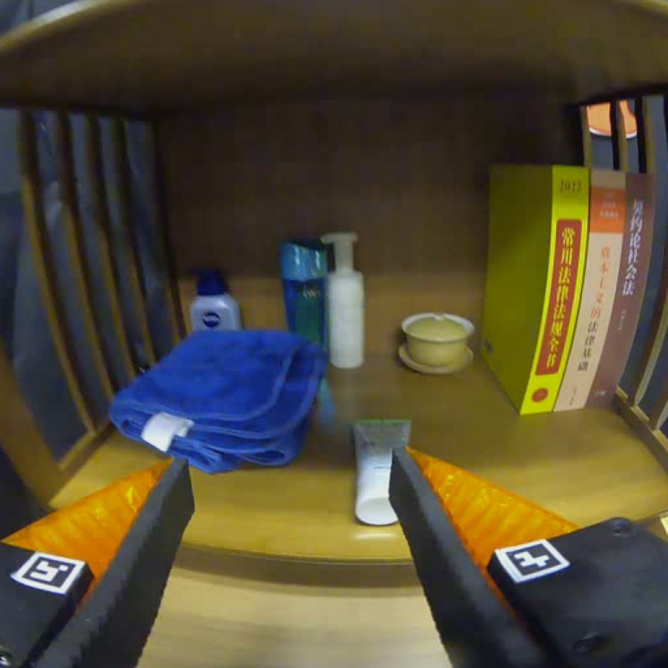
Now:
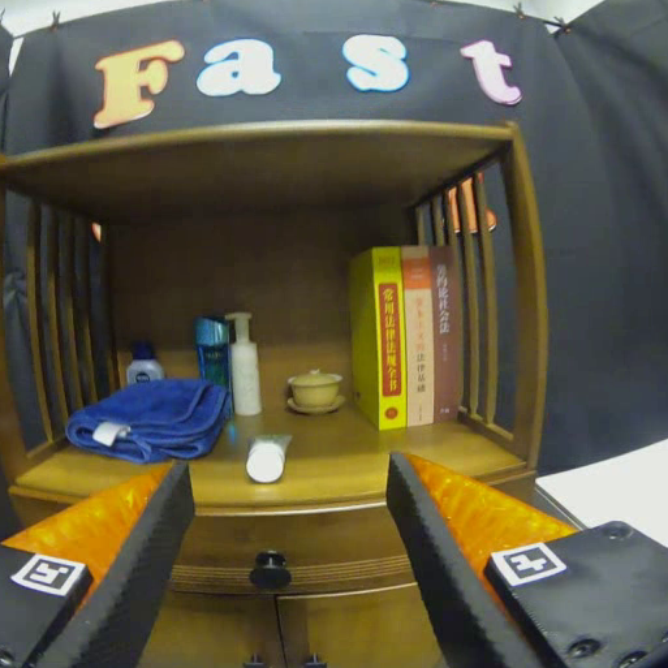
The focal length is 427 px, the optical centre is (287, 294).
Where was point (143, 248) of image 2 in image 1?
[207, 145]
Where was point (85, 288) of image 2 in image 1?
[124, 212]
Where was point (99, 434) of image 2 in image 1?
[151, 432]
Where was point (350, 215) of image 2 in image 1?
[492, 105]
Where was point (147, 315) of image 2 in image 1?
[216, 235]
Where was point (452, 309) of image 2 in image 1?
[642, 264]
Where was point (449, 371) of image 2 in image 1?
[619, 346]
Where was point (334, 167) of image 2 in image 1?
[509, 35]
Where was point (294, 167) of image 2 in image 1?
[446, 28]
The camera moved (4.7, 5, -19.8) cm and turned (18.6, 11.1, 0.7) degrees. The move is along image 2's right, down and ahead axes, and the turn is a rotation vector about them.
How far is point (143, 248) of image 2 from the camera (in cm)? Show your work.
Same point in image 1: (207, 145)
Lens distortion: too large to triangulate
Depth ≈ 73.0 cm
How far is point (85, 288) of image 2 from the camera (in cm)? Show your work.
Same point in image 1: (124, 212)
Lens distortion: too large to triangulate
Depth ≈ 61.2 cm
